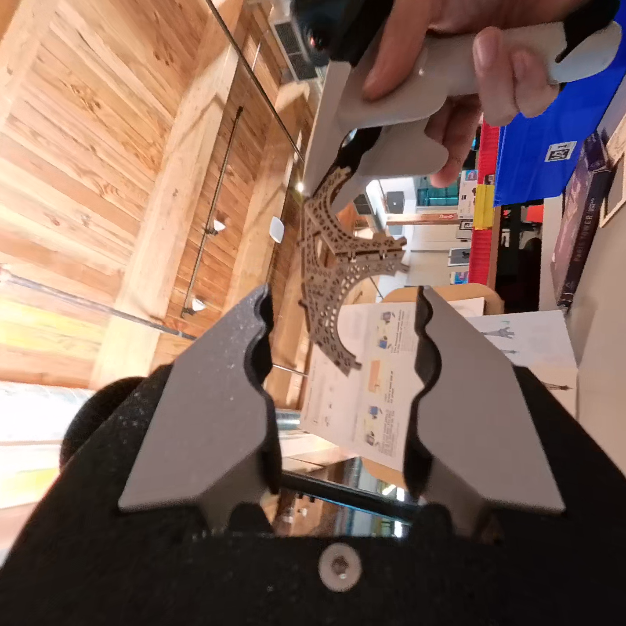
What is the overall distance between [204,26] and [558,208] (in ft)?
13.577

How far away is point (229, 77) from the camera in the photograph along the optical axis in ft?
10.927

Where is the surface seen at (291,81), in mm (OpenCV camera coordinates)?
(-233, -2970, 4730)

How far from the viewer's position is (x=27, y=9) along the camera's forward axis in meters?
1.976

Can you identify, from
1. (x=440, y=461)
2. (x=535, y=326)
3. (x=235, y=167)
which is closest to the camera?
(x=440, y=461)

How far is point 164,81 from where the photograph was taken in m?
3.183

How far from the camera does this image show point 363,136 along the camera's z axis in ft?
0.683

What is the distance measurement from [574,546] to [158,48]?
3.960 metres

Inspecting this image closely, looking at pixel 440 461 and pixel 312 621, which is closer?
pixel 312 621

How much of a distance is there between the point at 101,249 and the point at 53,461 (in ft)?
4.926

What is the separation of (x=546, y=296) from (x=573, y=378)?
259 mm

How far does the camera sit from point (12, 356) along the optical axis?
2328mm

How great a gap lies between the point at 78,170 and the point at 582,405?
311.1 cm

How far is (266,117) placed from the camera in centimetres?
460.1

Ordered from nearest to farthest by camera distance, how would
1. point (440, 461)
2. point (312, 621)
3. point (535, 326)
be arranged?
point (312, 621)
point (440, 461)
point (535, 326)

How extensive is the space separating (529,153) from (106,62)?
10.646 feet

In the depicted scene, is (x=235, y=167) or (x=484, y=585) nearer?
(x=484, y=585)

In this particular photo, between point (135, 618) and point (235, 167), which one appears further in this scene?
point (235, 167)

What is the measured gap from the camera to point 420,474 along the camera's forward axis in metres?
0.070

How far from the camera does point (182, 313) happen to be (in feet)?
11.395

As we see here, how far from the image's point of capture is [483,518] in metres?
0.059

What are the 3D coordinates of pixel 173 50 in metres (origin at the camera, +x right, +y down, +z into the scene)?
(-1.155, -2.228, 3.242)

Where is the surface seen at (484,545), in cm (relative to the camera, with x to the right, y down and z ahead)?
(2.6, 3.5, 4.9)
